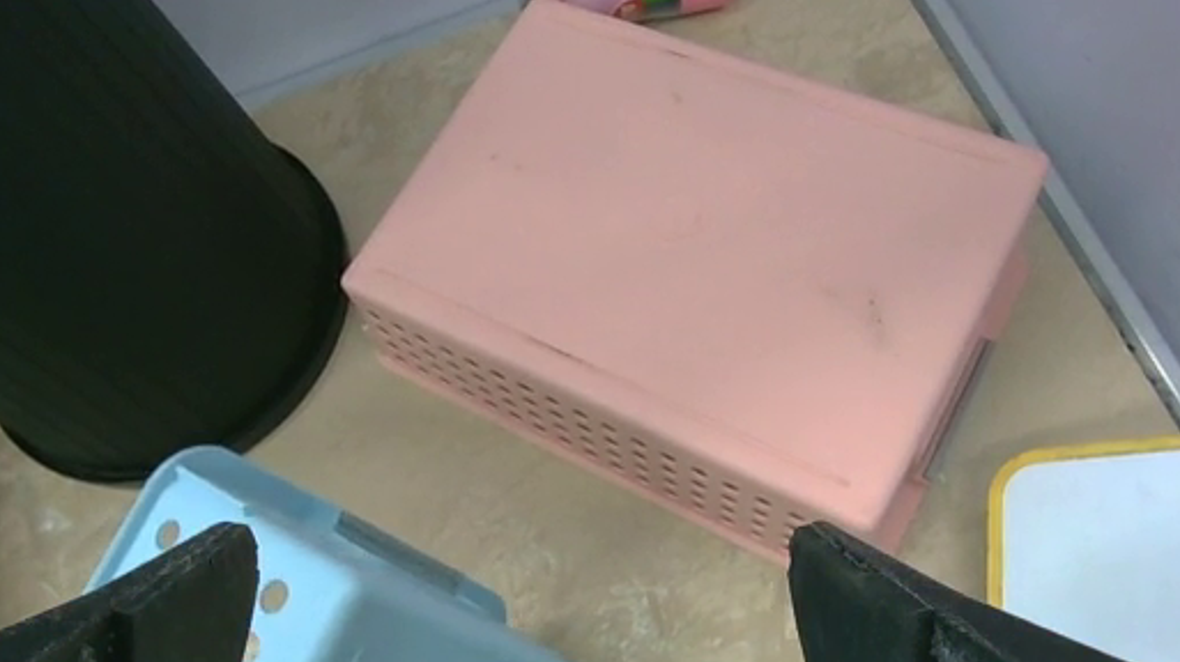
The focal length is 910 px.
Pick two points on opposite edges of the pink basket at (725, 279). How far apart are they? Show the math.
Real size ≈ 20.8 cm
Edges: (595, 468), (780, 75)
Size in pixels = √((780 − 595)² + (468 − 75)²) = 434 px
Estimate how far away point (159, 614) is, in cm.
11.1
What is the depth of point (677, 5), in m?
0.54
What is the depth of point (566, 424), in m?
0.43
